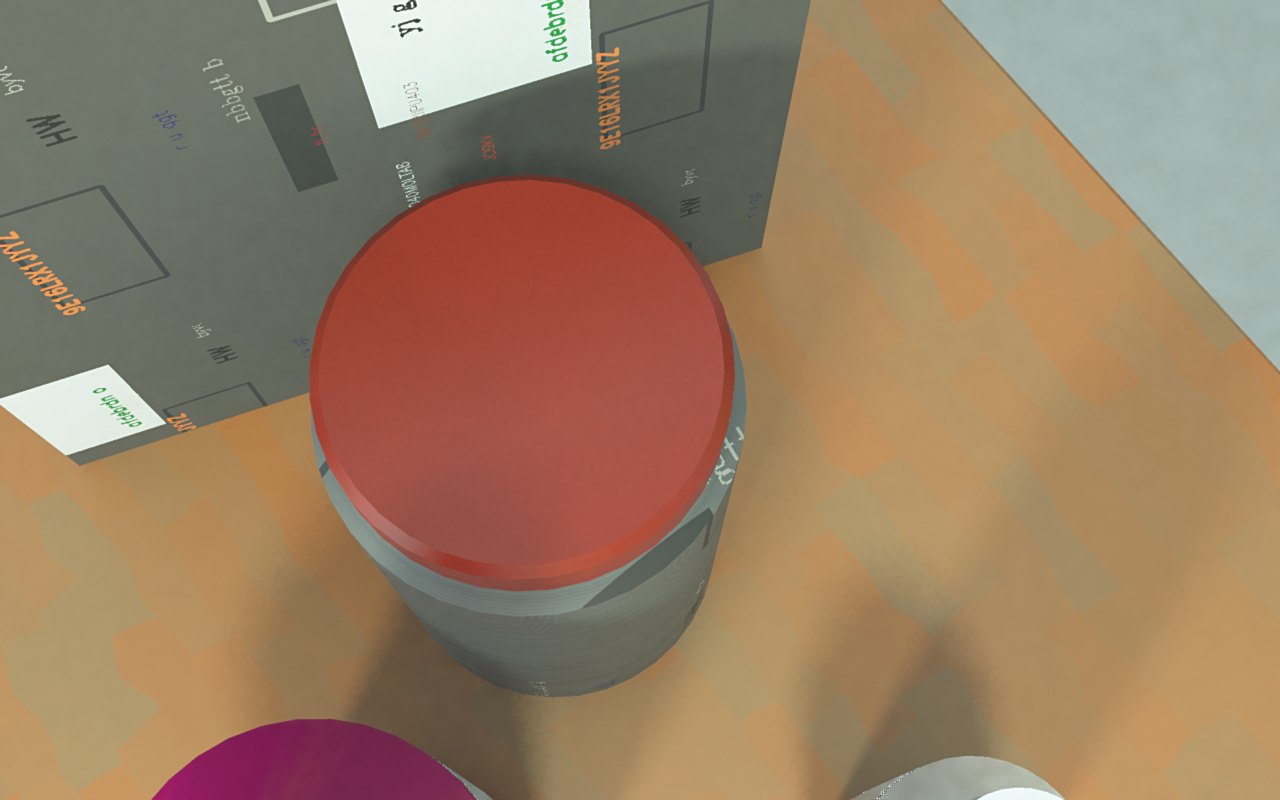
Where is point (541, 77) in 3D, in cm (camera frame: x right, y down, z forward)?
(-1.9, -6.3, 31.5)

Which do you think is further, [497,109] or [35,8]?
[497,109]

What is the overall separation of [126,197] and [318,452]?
0.204 ft

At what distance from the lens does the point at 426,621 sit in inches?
13.64

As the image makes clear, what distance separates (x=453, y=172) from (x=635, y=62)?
0.154 feet

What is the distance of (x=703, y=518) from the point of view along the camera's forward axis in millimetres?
291

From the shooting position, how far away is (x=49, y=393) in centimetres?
37.7

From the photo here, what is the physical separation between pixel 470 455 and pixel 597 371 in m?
0.026

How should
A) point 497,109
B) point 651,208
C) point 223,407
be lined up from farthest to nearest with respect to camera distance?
point 223,407, point 651,208, point 497,109

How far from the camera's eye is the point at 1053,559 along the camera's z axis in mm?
422

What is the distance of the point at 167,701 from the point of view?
410 millimetres

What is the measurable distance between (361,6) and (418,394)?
66 millimetres

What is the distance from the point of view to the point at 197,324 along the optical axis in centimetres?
36.9

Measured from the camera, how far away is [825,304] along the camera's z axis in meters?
0.442

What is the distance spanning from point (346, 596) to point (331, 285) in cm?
8.9

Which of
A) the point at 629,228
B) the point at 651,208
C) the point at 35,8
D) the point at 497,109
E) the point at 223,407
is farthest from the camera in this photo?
the point at 223,407

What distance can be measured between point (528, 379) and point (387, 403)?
0.081 ft

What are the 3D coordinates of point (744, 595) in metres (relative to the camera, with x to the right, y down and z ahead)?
(0.027, 0.051, 0.419)

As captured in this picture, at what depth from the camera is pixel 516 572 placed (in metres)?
0.270

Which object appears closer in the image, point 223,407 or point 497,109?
point 497,109

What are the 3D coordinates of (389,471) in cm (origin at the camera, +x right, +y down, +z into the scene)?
(-4.3, 1.2, 27.4)

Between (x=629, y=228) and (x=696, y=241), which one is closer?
(x=629, y=228)

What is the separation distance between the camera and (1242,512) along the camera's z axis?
0.426 m
